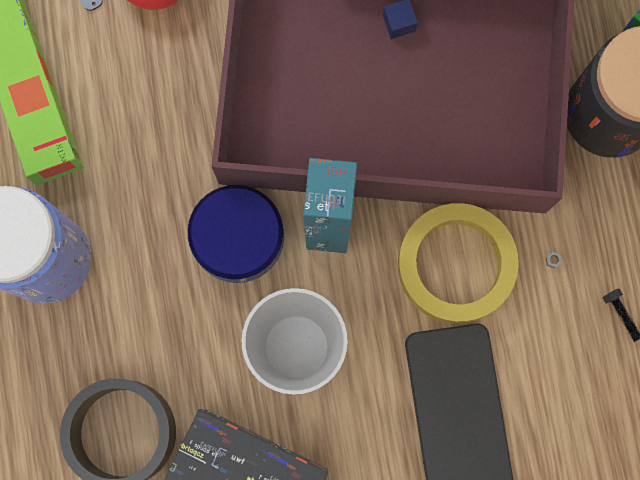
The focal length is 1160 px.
more distant of the cup at <294, 341> / the box at <329, 204>: cup
viewer distance to the bolt at <622, 313> (centimetres): 103.1
the spot at pixel <185, 382> camera depth (centimetres): 103.4
the spot at pixel <14, 417> z distance from camera (centimetres): 102.9
the spot at pixel <457, 433> z-depth (centimetres): 101.8
